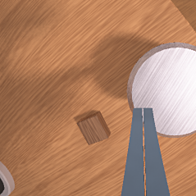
<question>Is the block @ 93,128 nearer the camera than the spot at 29,130, or is it the reverse?</question>
<answer>the block @ 93,128</answer>
<question>I want to know how far the can @ 176,88 is from the camera.</question>
<answer>around 12.6 cm</answer>
<question>What depth does the camera see the spot at 110,160 at?</question>
<answer>around 27.9 cm</answer>
<question>Please identify which of the spot at 12,6 and the spot at 157,18 is nearest the camera.</question>
<answer>the spot at 157,18</answer>
<question>What distance is the spot at 130,23 from the camera at?</question>
<answer>around 22.7 cm</answer>
<question>In terms of depth, which comes first from the camera: the spot at 117,110 or the spot at 57,189?</question>
<answer>the spot at 117,110</answer>
